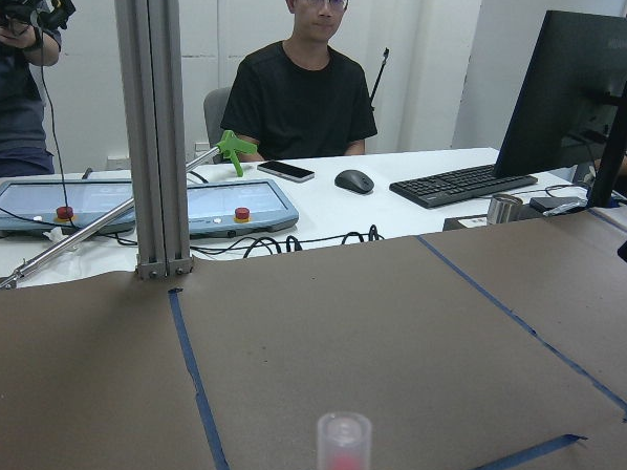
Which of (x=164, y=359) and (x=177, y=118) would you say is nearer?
(x=164, y=359)

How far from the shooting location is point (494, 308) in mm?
629

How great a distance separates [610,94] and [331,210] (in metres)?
0.646

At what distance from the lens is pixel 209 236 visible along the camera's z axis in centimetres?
95.0

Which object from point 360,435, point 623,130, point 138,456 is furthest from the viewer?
point 623,130

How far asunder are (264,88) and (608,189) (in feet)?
3.208

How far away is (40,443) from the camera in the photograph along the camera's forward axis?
398 mm

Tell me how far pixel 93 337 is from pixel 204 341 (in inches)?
4.65

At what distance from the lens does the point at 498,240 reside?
80.9cm

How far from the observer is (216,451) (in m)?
0.405

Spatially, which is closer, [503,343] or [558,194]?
[503,343]

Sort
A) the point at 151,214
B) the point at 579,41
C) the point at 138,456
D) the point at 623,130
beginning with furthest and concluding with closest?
the point at 623,130 → the point at 579,41 → the point at 151,214 → the point at 138,456

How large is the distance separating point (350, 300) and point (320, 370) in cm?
13.8

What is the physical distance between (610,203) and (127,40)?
103.9 centimetres

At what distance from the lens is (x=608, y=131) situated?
43.52 inches

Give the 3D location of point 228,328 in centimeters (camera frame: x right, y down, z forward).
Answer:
(-9.7, 10.6, 55.0)

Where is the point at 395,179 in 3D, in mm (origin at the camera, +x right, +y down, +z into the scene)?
(226, -151, 1342)

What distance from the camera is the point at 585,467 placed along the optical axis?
1.376ft

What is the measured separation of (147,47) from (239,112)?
3.411 feet

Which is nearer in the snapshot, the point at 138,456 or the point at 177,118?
the point at 138,456

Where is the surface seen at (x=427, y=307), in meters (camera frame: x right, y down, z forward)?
(0.145, 0.093, 0.620)

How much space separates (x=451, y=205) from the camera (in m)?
1.198

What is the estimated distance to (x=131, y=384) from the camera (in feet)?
1.524
